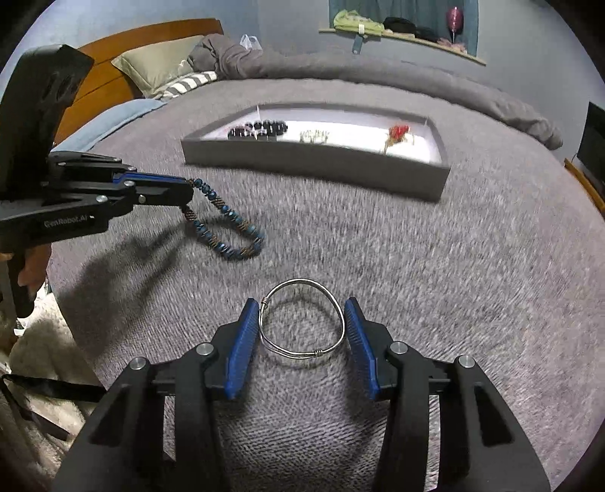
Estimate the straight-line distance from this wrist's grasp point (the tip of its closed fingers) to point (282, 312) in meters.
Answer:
0.014

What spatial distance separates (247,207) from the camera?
177mm

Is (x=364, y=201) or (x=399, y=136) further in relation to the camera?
(x=399, y=136)

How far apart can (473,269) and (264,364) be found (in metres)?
0.150

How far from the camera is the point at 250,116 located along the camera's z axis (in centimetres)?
34.7

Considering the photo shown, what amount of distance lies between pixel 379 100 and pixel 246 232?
0.534m

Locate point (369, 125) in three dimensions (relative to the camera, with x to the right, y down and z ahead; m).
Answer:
(0.107, -0.187, 0.307)

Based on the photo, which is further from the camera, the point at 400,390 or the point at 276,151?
the point at 276,151

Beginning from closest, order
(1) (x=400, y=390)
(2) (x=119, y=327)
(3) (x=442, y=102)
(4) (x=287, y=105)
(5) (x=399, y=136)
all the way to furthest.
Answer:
(1) (x=400, y=390), (2) (x=119, y=327), (5) (x=399, y=136), (4) (x=287, y=105), (3) (x=442, y=102)

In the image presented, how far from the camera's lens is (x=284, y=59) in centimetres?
73.6

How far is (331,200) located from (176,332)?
14.6 cm

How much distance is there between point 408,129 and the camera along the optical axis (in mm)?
265

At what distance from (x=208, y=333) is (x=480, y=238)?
207 mm

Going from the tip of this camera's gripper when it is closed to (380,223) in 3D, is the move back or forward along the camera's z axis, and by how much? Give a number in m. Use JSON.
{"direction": "forward", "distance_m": 0.029}

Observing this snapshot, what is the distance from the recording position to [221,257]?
16.2 cm

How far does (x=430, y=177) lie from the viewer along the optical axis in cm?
15.9

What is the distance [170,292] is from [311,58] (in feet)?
3.194

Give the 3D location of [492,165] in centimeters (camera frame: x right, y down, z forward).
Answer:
(28.2, -12.2, 23.8)

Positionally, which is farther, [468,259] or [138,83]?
[138,83]

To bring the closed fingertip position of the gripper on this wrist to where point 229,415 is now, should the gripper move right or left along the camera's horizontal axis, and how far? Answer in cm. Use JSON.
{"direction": "left", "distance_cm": 3.8}

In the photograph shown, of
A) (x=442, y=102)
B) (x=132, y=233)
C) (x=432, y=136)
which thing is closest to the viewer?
(x=132, y=233)

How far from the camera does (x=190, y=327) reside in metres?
0.131

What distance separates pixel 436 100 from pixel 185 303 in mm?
828

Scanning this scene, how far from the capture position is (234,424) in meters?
0.092

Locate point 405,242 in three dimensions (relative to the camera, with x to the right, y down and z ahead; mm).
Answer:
(73, -5, 149)

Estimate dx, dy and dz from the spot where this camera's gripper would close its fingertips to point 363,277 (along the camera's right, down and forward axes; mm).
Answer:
(39, -18, 12)

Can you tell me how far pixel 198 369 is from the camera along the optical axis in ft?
0.213
